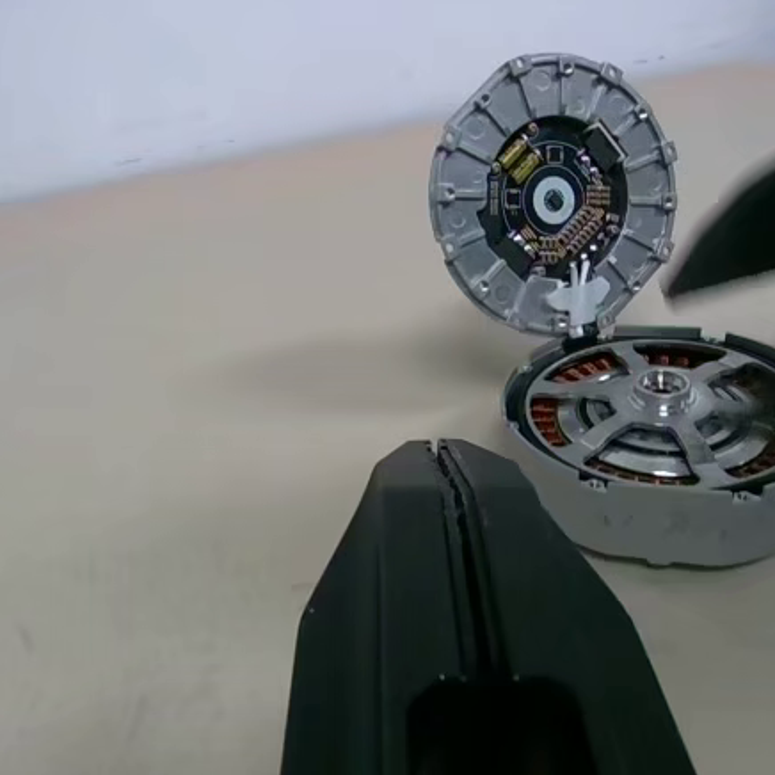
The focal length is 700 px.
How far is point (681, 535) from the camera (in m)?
0.174
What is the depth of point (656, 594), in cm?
17.8
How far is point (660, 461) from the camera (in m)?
0.189
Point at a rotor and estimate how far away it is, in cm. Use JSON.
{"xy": [660, 407], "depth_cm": 21.0}
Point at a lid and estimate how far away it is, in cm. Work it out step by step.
Position in the image: (555, 196)
Edges: (464, 292), (645, 101)
Span in the image = sqrt((645 - 464)**2 + (292 - 101)**2) = 263 px
Actual span ~ 8.8 cm
Distance from the camera = focal length * actual span / span in the image = 700 * 8.8 / 263 = 23.4 cm
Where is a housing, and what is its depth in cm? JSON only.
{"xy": [674, 482], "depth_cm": 18.2}
